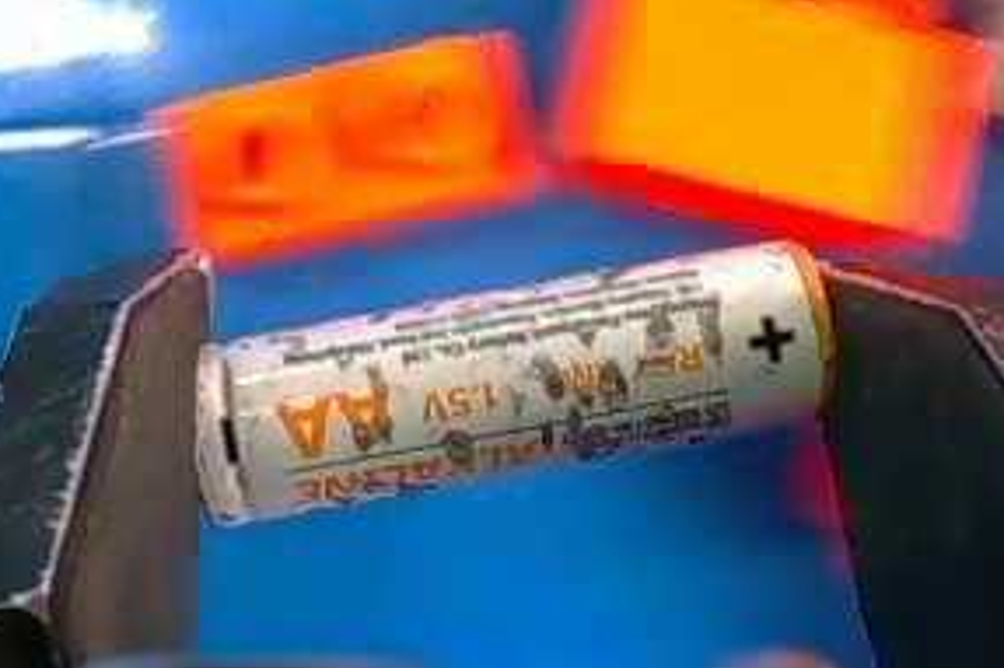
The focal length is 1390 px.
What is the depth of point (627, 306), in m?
0.101
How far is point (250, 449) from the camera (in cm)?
10.4
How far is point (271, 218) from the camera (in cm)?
12.7
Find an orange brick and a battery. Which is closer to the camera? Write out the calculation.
Orange brick: at (341, 152), depth ≈ 12.7 cm
Battery: at (599, 365), depth ≈ 10.1 cm
Compare the depths: 10.1 < 12.7
Answer: battery
